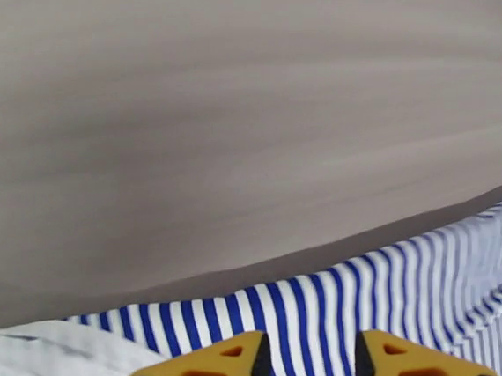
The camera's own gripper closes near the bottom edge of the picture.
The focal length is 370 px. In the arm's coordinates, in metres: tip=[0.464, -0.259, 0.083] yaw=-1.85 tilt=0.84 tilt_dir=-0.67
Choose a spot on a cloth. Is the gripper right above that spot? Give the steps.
Cloth: pixel (495, 290)
Going straight down, the gripper lands at: (241, 324)
Offset right in the image ≈ 0.173 m
Offset up in the image ≈ 0.005 m
Image right, in the arm's axes = (cos(yaw), sin(yaw)) = (cos(-1.85), sin(-1.85)) = (-0.276, -0.961)
Image up, in the arm's axes = (-sin(yaw), cos(yaw)) = (0.961, -0.276)
Move = offset right × image right + offset up × image up = 0.173 × (-0.276, -0.961) + 0.005 × (0.961, -0.276) = (-0.043, -0.168) m
Goal = tip + move = (0.464, -0.259) + (-0.043, -0.168) = (0.421, -0.427) m
Length of the move = √((-0.043)² + (-0.168)²) = 0.173 m
Lined up (within 0.02 m)? 0.173 ≥ 0.02, so no
